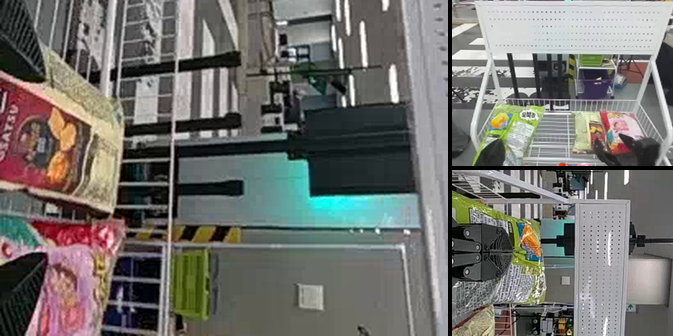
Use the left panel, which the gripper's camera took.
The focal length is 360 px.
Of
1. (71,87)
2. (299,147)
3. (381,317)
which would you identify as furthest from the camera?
(381,317)

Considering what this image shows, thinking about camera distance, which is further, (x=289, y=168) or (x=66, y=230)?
(x=289, y=168)

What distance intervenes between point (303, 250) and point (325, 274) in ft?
0.536

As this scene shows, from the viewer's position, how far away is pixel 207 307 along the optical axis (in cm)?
176.4

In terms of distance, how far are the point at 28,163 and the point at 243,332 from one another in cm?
195.0

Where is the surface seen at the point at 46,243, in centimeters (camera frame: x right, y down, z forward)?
(-14.3, 6.1, 27.3)

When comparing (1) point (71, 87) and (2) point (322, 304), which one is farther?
(2) point (322, 304)

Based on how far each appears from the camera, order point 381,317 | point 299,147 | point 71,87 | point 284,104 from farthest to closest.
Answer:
point 284,104, point 381,317, point 299,147, point 71,87

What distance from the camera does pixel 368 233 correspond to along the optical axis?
6.423 ft

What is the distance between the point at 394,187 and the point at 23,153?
1368 mm

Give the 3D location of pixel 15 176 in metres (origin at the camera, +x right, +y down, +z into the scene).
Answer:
(-0.140, 0.006, 0.225)

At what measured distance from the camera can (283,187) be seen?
6.788ft

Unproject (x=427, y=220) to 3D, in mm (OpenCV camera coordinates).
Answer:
(180, 47, 338)

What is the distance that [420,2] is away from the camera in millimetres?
384

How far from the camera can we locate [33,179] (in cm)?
23.9

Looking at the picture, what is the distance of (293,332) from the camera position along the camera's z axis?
1887 mm

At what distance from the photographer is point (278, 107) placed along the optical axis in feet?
31.563

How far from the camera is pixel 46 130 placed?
24.6 centimetres

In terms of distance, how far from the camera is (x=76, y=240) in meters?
0.310

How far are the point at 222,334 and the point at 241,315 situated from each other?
6.32 inches

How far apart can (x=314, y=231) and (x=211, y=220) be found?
22.89 inches

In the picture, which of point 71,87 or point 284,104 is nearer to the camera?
point 71,87

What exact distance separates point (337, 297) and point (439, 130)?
1.711 m
